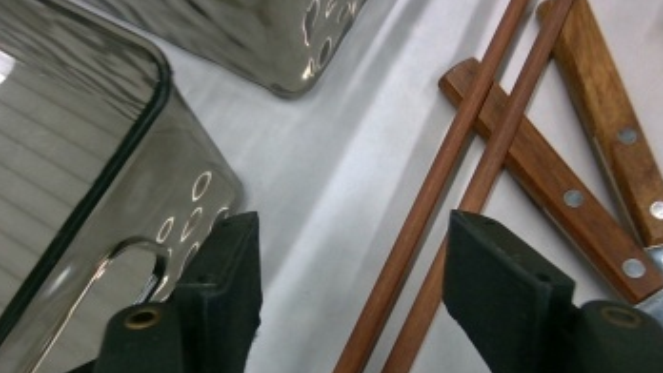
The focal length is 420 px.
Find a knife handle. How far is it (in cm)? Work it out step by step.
Pixel: (582, 56)
Opposite edges: (566, 19), (661, 242)
Apparent size = √((661 - 566)² + (242 - 19)²) = 242 px
Physical size ≈ 8.5 cm
Depth = focal length · physical size / apparent size = 420 · 8.5 / 242 = 14.8 cm
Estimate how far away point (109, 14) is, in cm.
17.2
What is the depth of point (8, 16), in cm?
11.1
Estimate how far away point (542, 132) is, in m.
0.15
